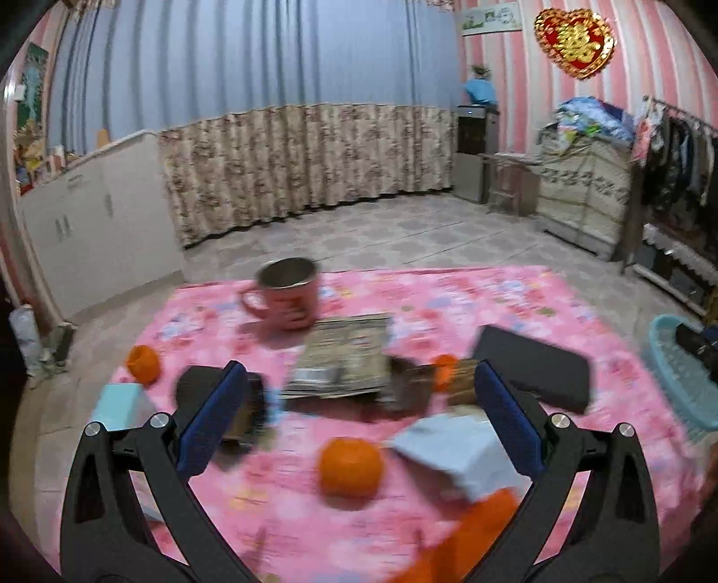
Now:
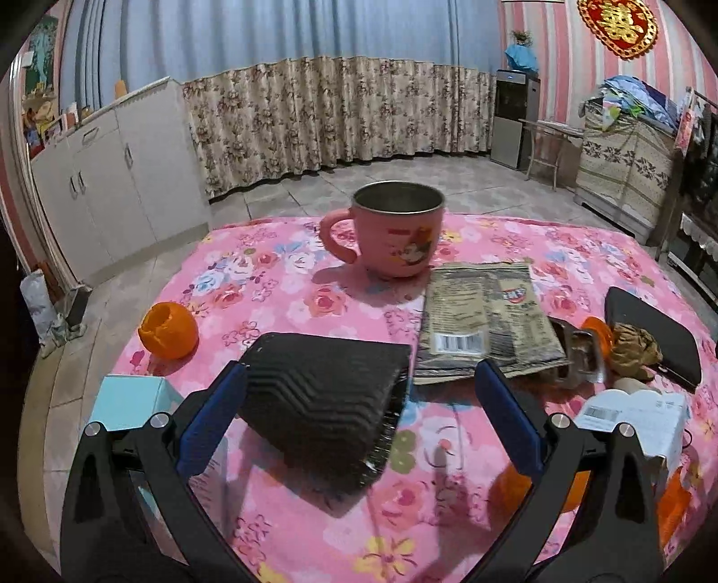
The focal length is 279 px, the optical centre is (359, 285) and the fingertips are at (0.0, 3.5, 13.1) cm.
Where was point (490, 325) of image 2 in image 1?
[335, 363]
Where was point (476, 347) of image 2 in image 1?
[321, 377]
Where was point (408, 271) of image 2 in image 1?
[294, 325]
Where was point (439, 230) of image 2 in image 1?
[317, 295]
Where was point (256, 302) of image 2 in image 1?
[200, 346]
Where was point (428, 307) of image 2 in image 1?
[303, 350]
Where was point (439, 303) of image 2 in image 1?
[309, 347]
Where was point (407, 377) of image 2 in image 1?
[265, 394]
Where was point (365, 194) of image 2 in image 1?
[268, 271]
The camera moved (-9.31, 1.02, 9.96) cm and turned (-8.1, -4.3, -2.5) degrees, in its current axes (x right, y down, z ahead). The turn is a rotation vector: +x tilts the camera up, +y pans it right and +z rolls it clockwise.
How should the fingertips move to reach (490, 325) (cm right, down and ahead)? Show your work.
Match in image 1: (335, 363)
Lens distortion: too large to triangulate
Depth ≈ 17.1 cm
Right of the camera ≈ 8.8 cm
Down from the camera ≈ 2.7 cm
Offset = (right, down, depth) - fingertips = (8.8, 2.7, 17.1) - (0.0, 3.5, 13.1) = (8.8, -0.8, 4.0) cm
Is that point where the fingertips would close? no
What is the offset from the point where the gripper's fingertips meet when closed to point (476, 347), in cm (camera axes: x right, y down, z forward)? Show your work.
Match in image 1: (321, 377)
Lens distortion: too large to triangulate
Depth ≈ 16.2 cm
Right of the camera ≈ 7.4 cm
Down from the camera ≈ 3.9 cm
Offset = (right, down, depth) - fingertips = (7.4, 3.9, 16.2) - (0.0, 3.5, 13.1) = (7.4, 0.4, 3.1) cm
Is that point where the fingertips would close? no
